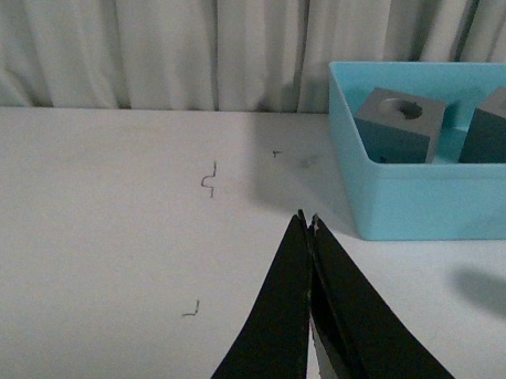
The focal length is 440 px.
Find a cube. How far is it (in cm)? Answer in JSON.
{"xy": [398, 124], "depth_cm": 48.6}
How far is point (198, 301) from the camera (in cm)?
39.1
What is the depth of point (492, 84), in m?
0.610
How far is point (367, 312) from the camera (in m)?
0.069
